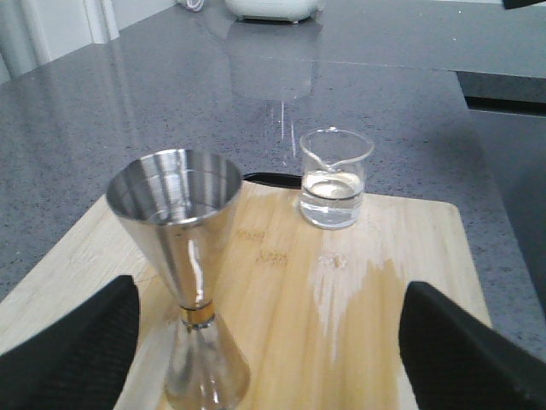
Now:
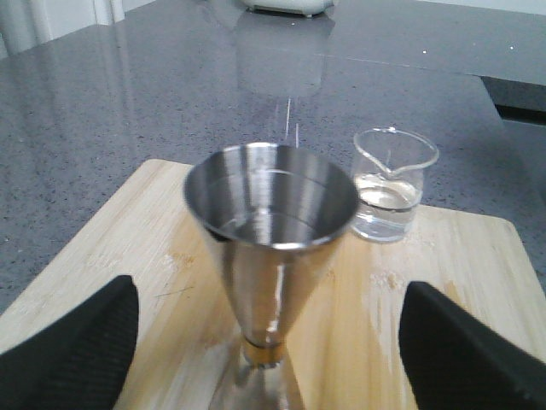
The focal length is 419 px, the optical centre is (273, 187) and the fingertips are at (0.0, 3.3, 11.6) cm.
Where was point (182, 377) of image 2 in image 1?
[147, 346]
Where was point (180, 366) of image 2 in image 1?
[146, 337]
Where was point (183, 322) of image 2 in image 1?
[151, 303]
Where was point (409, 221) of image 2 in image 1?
[354, 208]
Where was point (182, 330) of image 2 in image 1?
[149, 310]
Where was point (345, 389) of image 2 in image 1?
[284, 350]
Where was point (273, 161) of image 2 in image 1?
[183, 162]
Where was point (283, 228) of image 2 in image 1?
[196, 213]
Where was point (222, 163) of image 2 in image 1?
[140, 169]
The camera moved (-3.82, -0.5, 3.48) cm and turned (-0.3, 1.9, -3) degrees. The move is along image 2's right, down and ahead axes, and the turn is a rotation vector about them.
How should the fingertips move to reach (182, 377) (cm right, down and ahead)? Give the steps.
Match in image 1: (147, 346)
Lens distortion: small
With the camera's turn undone = (147, 346) rotated by (0.3, -1.9, 3) degrees = (124, 338)
Parallax in x = 124 - 182 = -58 px
Pixels from centre = 124 - 273 = -149 px
Depth = (focal length · move right - pixels from centre · move ahead) / parallax = (419 · (-3.82) - (-149) · 3.48) / (-58) = (-1600.58 - (-518.52)) / (-58) = -1082.06 / (-58) = 18.7 cm
Right of the camera = (x - centre x) · depth / focal length = (182 - 273) · 18.7 / 419 = -4.1 cm
Down from the camera = (y - centre y) · depth / focal length = (377 - 187) · 18.7 / 419 = 8.5 cm
From the fingertips = (right, down, depth) - fingertips = (-4.1, 8.5, 18.7) - (0.0, 3.3, 11.6) = (-4.1, 5.2, 7.1) cm
Between the fingers? no
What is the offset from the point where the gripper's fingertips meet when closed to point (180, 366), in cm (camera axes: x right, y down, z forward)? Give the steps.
Match in image 1: (146, 337)
Lens distortion: small
With the camera's turn undone = (146, 337) rotated by (0.3, -1.9, 3) degrees = (123, 329)
Parallax in x = 123 - 180 = -57 px
Pixels from centre = 123 - 273 = -150 px
Depth = (focal length · move right - pixels from centre · move ahead) / parallax = (419 · (-3.82) - (-150) · 3.48) / (-57) = (-1600.58 - (-522)) / (-57) = -1078.58 / (-57) = 18.9 cm
Right of the camera ≈ -4.1 cm
Down from the camera ≈ 7.9 cm
From the fingertips = (right, down, depth) - fingertips = (-4.1, 7.9, 18.9) - (0.0, 3.3, 11.6) = (-4.1, 4.6, 7.3) cm
Between the fingers? no
